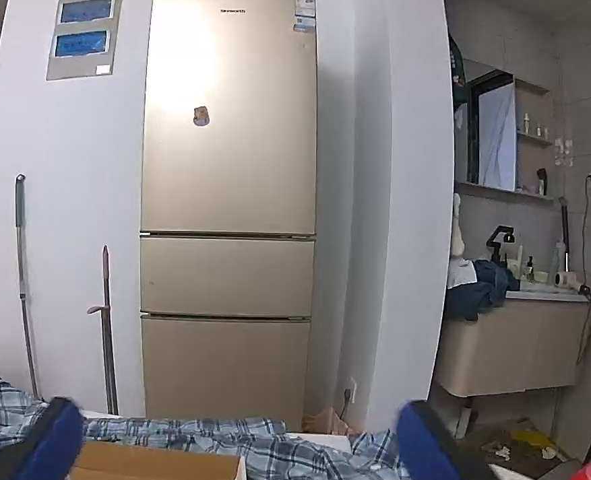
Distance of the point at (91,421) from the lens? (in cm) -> 48.1
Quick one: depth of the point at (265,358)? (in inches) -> 48.6
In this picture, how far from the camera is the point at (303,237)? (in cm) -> 123.0
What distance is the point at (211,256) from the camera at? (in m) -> 1.199
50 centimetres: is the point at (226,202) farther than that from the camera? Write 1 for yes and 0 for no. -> 1
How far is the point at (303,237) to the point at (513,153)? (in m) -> 1.307
